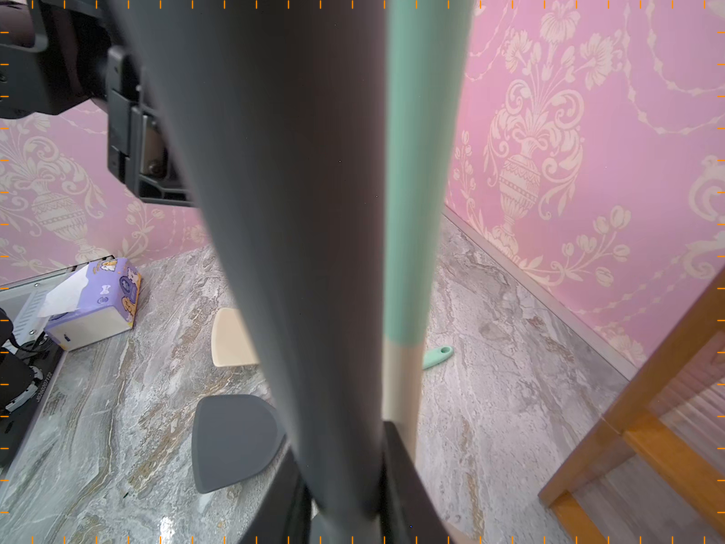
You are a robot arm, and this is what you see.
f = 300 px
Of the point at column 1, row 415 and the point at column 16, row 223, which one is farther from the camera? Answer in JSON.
{"answer": "point at column 16, row 223"}

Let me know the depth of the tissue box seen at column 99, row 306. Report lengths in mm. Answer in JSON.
{"answer_mm": 440}

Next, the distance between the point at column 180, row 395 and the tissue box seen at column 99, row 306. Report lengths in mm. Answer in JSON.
{"answer_mm": 195}

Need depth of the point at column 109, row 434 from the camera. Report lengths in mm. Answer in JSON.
{"answer_mm": 361}

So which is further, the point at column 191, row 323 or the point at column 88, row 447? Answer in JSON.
{"answer": "point at column 191, row 323"}

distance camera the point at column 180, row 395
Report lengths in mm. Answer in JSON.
{"answer_mm": 394}

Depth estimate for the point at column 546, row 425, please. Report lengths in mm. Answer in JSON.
{"answer_mm": 344}

